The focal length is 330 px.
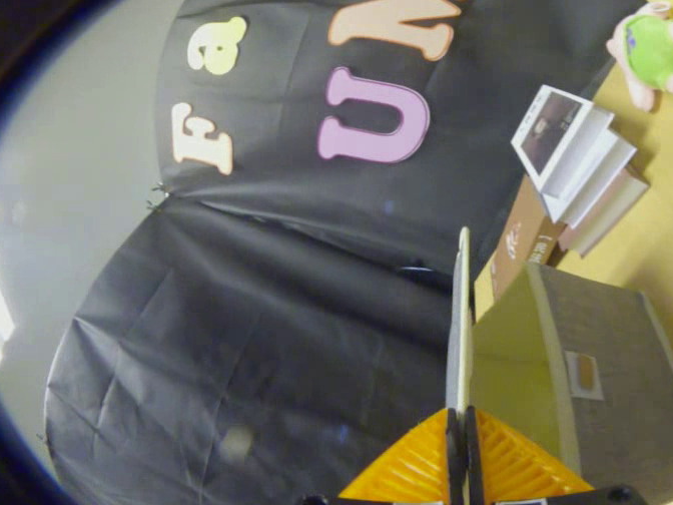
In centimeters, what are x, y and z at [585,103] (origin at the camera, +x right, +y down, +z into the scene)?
(30.1, -24.9, 30.6)

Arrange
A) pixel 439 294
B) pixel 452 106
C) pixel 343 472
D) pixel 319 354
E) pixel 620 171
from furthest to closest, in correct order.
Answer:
1. pixel 439 294
2. pixel 319 354
3. pixel 452 106
4. pixel 343 472
5. pixel 620 171

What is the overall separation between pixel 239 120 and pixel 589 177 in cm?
97.7

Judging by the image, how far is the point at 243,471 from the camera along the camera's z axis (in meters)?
0.611

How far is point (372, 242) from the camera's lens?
3.528 ft

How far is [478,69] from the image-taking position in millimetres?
630

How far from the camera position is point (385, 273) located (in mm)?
1034

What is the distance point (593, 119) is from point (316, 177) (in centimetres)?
81.2

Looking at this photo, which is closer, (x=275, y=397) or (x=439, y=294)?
(x=275, y=397)

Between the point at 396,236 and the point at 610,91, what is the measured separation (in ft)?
2.593

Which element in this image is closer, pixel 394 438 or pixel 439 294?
pixel 394 438

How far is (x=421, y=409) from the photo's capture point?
0.718m

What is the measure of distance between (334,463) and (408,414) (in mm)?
240

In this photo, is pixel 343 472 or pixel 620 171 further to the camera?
pixel 343 472

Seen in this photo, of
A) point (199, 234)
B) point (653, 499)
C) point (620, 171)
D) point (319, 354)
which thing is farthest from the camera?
point (199, 234)

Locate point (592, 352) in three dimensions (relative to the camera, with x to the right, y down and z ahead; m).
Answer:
(0.170, 0.078, 0.164)

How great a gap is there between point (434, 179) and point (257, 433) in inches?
35.56

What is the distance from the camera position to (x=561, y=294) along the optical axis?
0.210 meters

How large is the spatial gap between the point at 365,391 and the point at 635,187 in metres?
0.778

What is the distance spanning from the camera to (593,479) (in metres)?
0.090

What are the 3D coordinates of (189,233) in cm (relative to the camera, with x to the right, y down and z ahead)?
(-57.8, -9.2, 117.8)

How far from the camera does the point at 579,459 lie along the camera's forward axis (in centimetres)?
10.2

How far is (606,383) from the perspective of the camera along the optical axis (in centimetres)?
14.2
